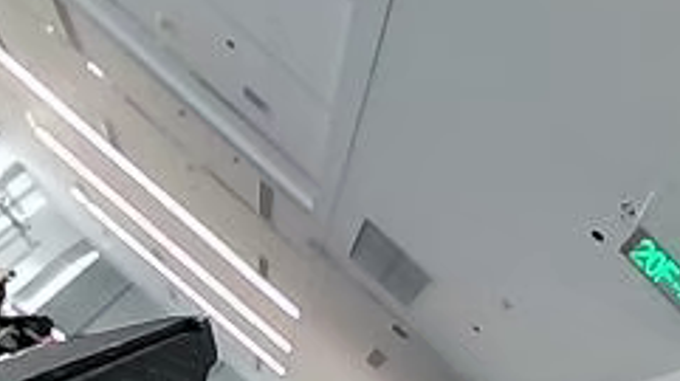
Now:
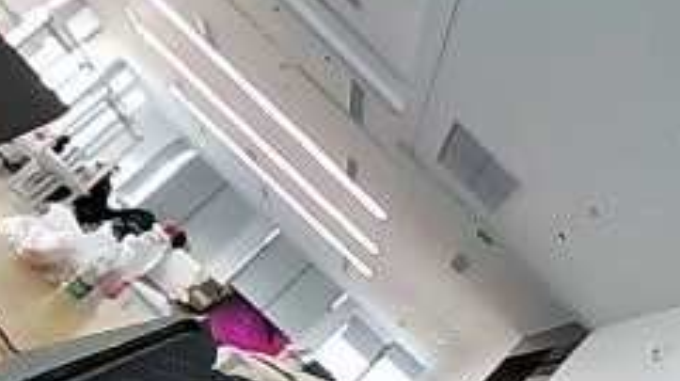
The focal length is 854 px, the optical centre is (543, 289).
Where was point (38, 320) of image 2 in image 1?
out of view
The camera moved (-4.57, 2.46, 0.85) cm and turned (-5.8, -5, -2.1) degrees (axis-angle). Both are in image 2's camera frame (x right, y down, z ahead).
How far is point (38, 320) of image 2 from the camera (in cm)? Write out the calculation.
Same point in image 1: out of view, so can't triangulate
Estimated depth ≈ 105.8 cm
